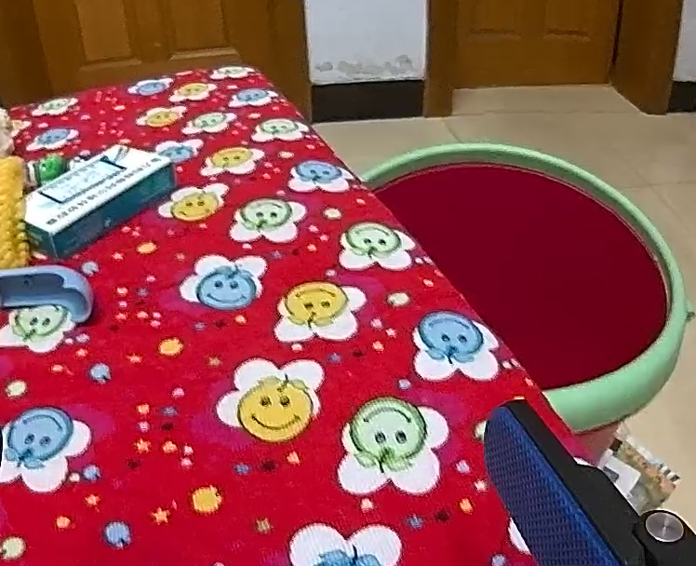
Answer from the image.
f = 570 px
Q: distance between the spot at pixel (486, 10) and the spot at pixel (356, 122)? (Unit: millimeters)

My estimate is 634 millimeters.

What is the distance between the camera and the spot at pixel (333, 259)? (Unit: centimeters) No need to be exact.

Around 27 centimeters.

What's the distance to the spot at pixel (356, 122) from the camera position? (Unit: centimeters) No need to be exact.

Around 171 centimeters.

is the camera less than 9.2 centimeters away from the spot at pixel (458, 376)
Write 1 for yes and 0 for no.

0

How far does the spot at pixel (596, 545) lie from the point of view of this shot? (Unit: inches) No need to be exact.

It's roughly 3 inches from the lens.

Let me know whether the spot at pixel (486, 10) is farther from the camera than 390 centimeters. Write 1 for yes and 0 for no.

0

